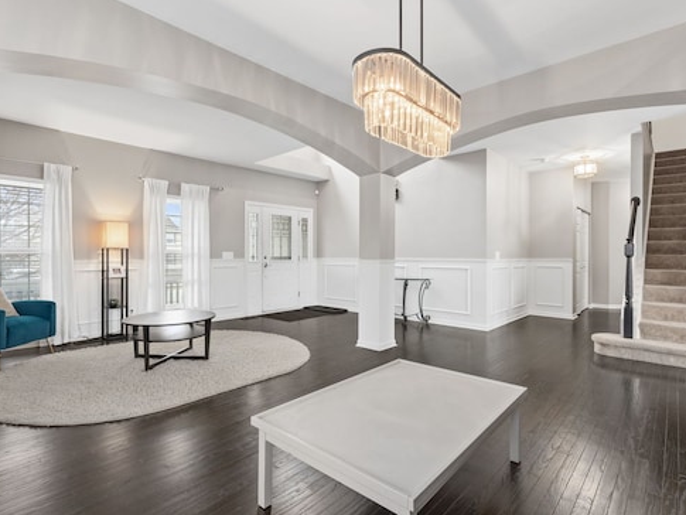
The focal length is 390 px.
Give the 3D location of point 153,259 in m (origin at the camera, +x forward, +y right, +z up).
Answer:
(5.56, -2.73, -0.03)

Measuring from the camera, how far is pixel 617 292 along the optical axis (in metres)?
7.66

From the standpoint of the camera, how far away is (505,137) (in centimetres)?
522

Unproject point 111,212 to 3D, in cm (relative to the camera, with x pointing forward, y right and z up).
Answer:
(526, -317, 61)

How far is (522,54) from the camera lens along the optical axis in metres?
2.99

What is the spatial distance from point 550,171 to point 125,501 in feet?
24.0

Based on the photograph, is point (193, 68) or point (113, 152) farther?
point (113, 152)

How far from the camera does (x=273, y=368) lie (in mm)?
3760

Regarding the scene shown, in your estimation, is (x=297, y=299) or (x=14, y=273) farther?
(x=297, y=299)

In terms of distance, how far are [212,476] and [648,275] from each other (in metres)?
5.40

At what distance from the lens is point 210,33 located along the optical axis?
2.65m

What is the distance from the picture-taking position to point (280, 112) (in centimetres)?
327

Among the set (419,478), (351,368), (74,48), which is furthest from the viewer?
(351,368)

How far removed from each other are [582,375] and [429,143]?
283 centimetres

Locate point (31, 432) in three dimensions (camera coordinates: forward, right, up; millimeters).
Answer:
(2437, -1968, -1102)

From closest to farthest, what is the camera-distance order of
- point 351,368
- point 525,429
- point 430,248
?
1. point 525,429
2. point 351,368
3. point 430,248

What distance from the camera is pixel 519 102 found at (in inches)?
131

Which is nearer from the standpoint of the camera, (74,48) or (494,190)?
(74,48)

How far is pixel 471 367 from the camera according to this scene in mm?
3973

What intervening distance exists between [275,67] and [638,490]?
139 inches

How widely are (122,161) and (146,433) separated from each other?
13.8ft

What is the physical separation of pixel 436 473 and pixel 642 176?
5.31 metres

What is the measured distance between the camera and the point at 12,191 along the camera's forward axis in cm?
452
